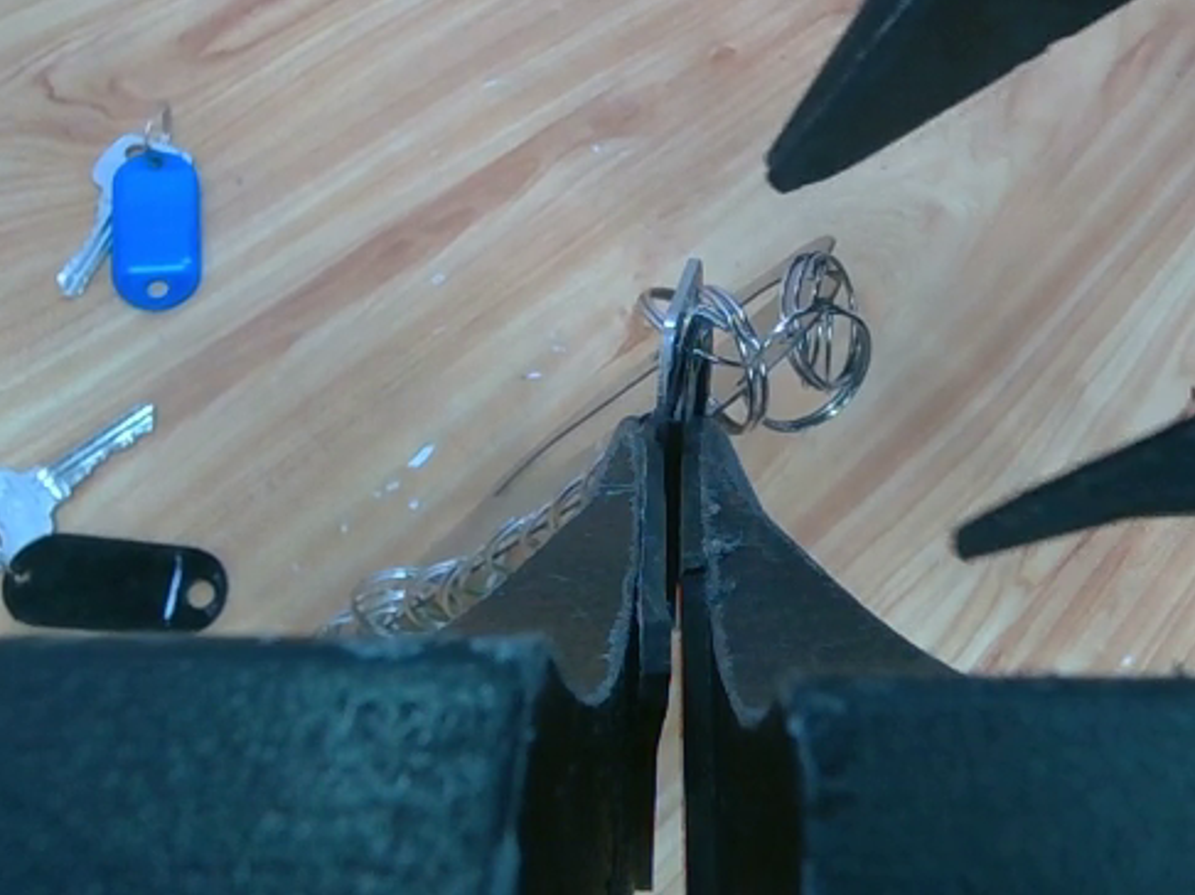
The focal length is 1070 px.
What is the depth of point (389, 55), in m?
0.340
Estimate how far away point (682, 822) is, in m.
0.086
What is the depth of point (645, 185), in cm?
33.6
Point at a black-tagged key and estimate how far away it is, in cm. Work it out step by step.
Position in the image: (87, 581)
Opposite edges: (6, 577), (227, 592)
Size in the image = √((227 − 6)² + (592 − 577)²) = 222 px
Actual size ≈ 4.9 cm
Depth = focal length × actual size ÷ size in the image = 1070 × 4.9 ÷ 222 = 23.6 cm
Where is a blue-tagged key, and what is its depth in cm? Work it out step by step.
Position in the image: (153, 200)
Opposite edges: (111, 223), (200, 223)
Size in the image = 200 − 111 = 89 px
Actual size ≈ 2.3 cm
Depth = focal length × actual size ÷ size in the image = 1070 × 2.3 ÷ 89 = 27.7 cm
